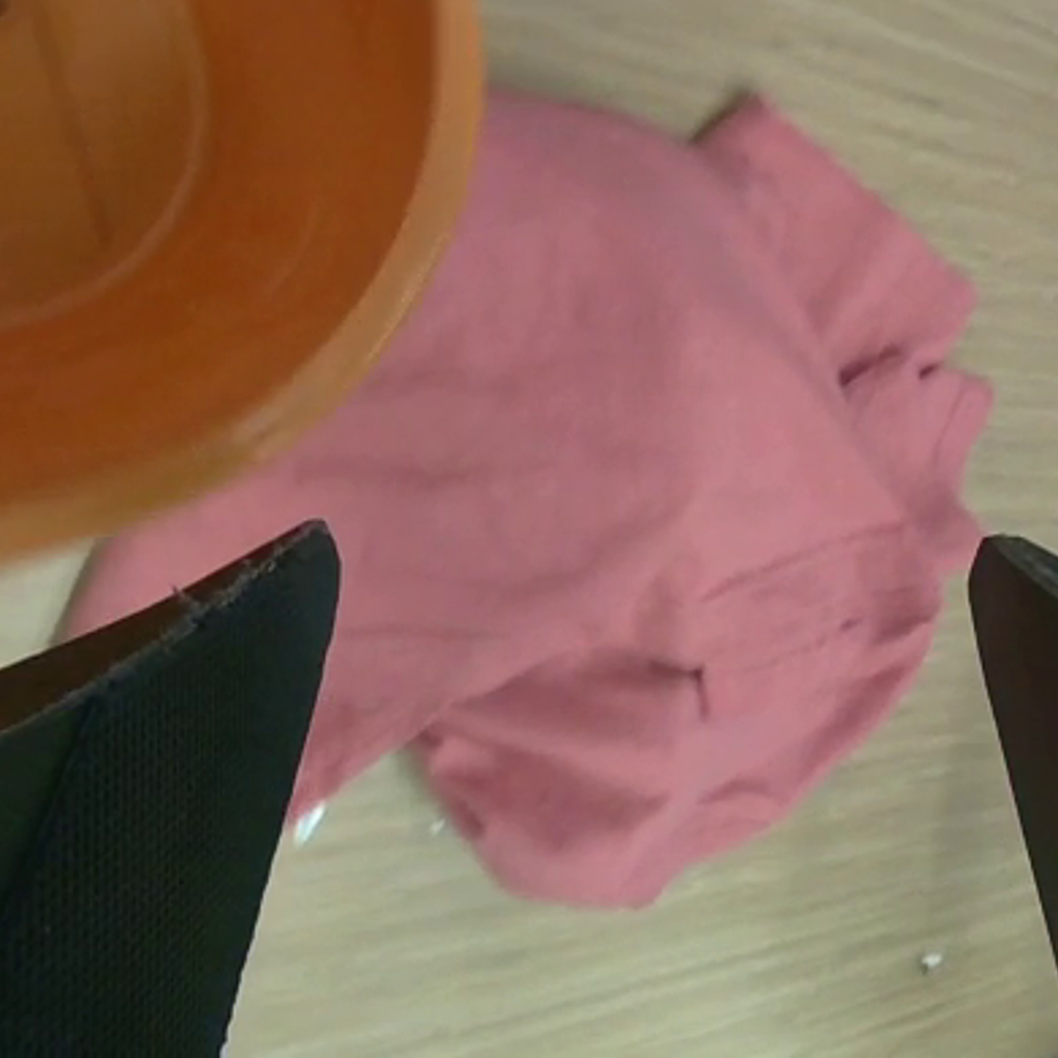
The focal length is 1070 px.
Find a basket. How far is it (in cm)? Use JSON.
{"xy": [145, 164], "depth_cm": 27.3}
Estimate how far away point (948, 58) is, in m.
0.44
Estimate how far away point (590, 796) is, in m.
0.36
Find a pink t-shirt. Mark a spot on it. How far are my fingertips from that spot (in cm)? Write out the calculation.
Where the fingertips would meet: pixel (662, 543), depth ≈ 14.9 cm
Pink t-shirt: pixel (633, 543), depth ≈ 33.4 cm
Forward = object depth - fingertip depth = 33.4 - 14.9 = 18.5 cm
Right of the fingertips ≈ -1.3 cm
Down from the fingertips ≈ 2.3 cm
Straight-line distance = √(forward² + right² + down²) = √(18.5² + (-1.3)² + 2.3²) = 18.7 cm
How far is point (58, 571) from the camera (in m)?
0.30
